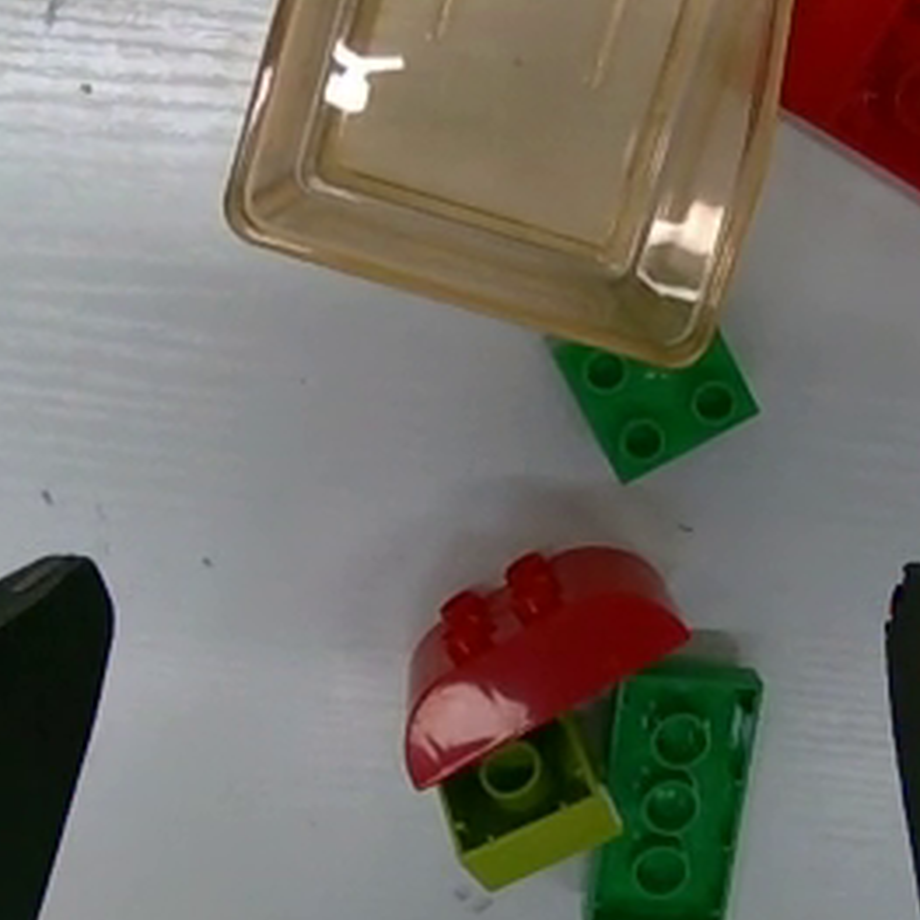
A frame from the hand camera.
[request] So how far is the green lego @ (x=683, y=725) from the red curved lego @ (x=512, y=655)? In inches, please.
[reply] Roughly 2 in.
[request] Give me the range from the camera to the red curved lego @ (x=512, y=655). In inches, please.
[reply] 11 in, roughly.
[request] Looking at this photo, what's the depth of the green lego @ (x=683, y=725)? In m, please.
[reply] Looks like 0.30 m.
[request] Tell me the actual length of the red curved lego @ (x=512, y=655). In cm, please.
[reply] Maybe 6 cm.
